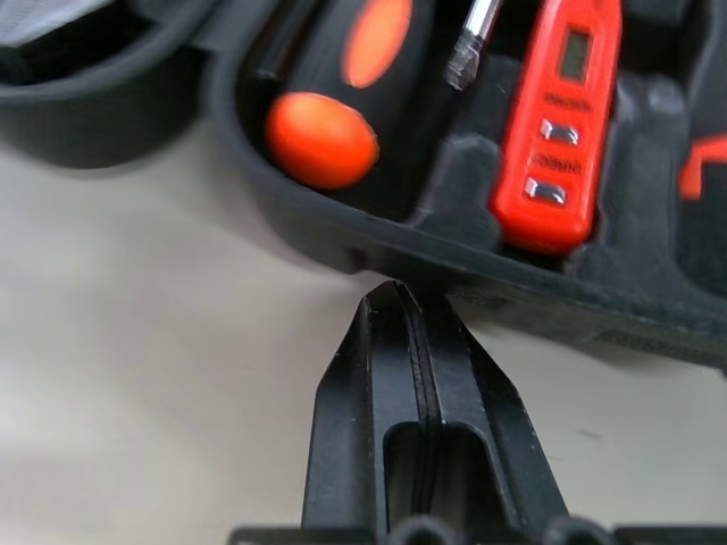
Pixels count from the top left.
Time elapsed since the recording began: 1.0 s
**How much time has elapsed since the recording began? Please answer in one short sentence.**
The elapsed time is 1.0 s.

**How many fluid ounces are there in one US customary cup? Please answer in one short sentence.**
There are 8 US fluid ounces in one US customary cup.

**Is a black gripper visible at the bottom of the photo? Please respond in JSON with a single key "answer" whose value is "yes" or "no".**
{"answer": "yes"}

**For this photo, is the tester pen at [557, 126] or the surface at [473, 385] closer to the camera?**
The surface at [473, 385] sits closer.

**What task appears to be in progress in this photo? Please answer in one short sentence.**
The robot appears to be handling or approaching a case of tools.

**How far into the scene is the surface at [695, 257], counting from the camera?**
The surface at [695, 257] sits about 9.2 centimeters away.

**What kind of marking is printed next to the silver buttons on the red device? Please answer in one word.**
Text

